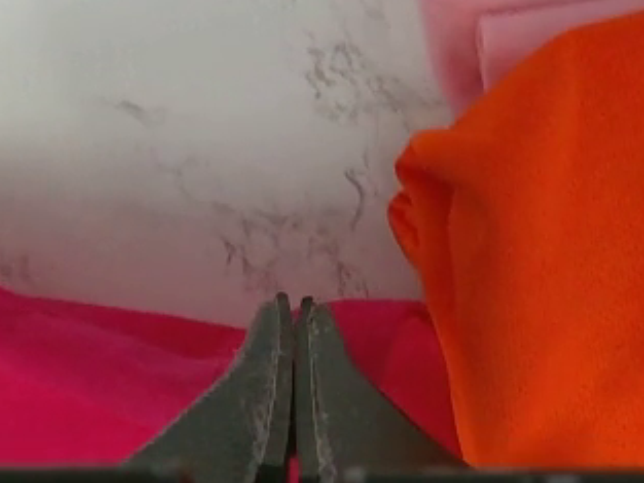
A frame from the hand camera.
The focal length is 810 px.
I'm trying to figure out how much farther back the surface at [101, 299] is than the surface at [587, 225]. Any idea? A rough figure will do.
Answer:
3 inches.
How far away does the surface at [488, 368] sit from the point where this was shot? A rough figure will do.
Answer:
6 inches.
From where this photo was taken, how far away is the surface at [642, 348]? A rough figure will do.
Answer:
6 inches.
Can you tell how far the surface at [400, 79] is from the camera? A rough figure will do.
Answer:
7 inches.
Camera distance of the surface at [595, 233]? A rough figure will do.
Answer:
6 inches.
